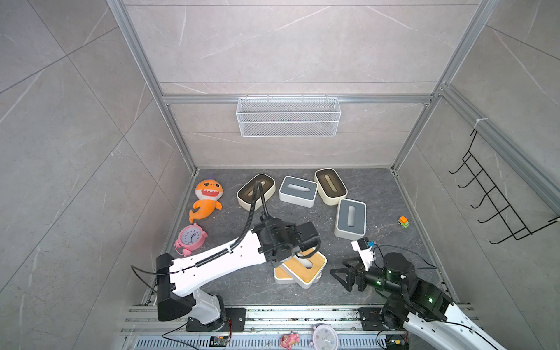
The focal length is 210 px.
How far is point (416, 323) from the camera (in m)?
0.62
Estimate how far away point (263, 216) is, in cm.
61.2
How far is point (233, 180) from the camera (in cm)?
117.7
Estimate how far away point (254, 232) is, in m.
0.45
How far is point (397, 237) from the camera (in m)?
0.96
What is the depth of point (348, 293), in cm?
80.9
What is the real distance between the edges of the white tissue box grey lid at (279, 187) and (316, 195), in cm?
18.9
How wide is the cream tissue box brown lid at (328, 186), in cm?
14.6
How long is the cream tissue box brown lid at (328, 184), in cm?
21.7
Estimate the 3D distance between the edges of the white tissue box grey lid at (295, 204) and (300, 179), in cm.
14.2
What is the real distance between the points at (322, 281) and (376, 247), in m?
0.30
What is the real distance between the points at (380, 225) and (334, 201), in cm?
23.9
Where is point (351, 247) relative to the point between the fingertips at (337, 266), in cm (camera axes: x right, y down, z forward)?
3.3, -7.9, -5.1
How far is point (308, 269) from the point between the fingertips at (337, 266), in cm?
10.5
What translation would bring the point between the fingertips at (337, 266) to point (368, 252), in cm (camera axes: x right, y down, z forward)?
7.9, -6.8, -6.7
